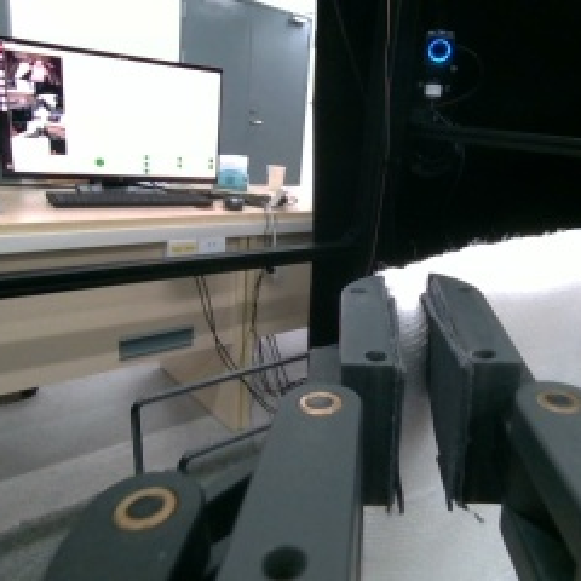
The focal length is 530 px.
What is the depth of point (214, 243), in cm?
146.8
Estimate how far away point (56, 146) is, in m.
1.466
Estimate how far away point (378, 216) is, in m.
1.373
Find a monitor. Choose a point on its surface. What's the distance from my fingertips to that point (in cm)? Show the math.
Where the fingertips would meet: at (396, 325), depth: about 11.4 cm
Monitor: at (110, 114), depth: about 151.9 cm
Ahead = object depth - fingertip depth = 151.9 - 11.4 = 140.5 cm
Right of the fingertips: about -71.2 cm
Down from the fingertips: about -51.9 cm
Total distance = sqrt(ahead^2 + right^2 + down^2) = sqrt(140.5^2 + (-71.2)^2 + (-51.9)^2) = 165.8 cm
